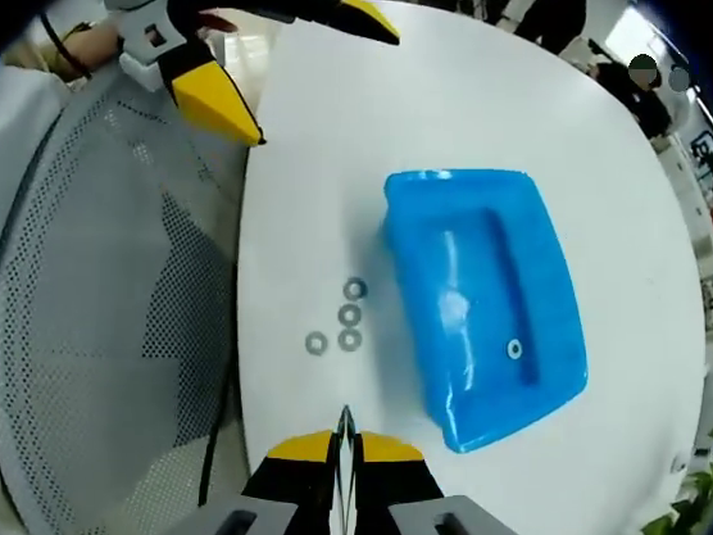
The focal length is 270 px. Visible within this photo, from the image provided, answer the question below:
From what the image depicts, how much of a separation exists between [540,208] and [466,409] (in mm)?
156

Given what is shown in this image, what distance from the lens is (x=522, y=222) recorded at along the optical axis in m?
0.186

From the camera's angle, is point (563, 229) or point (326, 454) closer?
point (326, 454)

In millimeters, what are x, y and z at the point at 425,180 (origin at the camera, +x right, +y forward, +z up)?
(44, 164, 56)

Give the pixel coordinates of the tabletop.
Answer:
(468, 101)

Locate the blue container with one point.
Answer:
[407,293]

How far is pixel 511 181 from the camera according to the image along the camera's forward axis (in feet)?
0.575

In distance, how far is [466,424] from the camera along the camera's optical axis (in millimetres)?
139

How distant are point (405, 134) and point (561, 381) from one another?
0.253 m

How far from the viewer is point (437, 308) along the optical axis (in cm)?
19.0

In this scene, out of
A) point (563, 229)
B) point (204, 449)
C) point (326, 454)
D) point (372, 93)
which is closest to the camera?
point (326, 454)

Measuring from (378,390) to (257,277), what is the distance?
12.0cm

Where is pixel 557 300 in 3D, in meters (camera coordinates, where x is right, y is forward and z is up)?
(0.146, 0.157, -0.019)

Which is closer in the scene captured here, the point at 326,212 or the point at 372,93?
the point at 326,212

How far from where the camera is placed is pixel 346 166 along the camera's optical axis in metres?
0.225

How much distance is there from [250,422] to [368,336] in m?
0.107

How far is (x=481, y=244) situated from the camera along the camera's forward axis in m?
0.208

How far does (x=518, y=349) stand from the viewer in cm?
18.4

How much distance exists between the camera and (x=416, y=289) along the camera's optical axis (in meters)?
0.161

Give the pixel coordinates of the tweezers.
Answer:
(345, 416)
